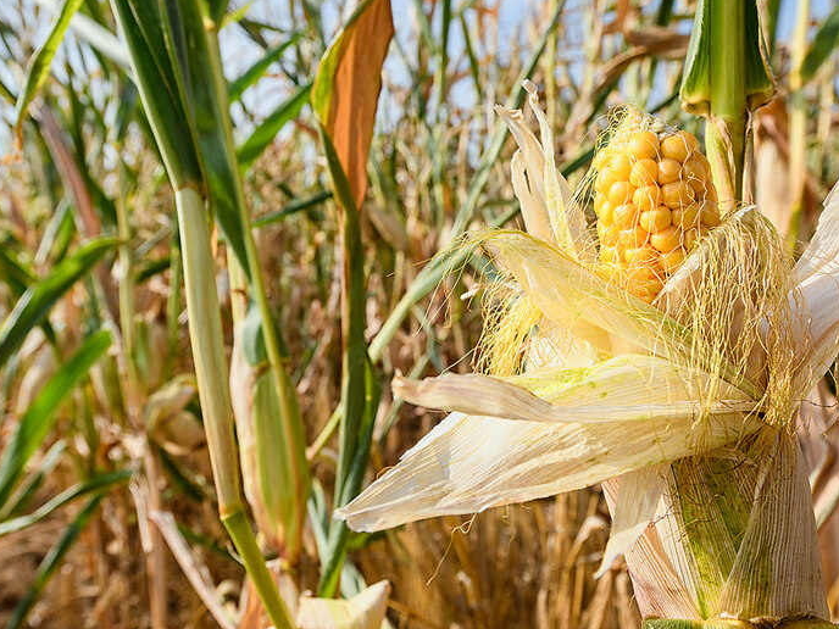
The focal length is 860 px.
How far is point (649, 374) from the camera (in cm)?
33.4
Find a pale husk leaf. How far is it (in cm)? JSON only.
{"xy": [522, 461], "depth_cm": 34.3}
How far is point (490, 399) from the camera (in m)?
0.303
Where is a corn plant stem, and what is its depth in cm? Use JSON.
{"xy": [220, 418], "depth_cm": 45.5}
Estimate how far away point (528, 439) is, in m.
0.342
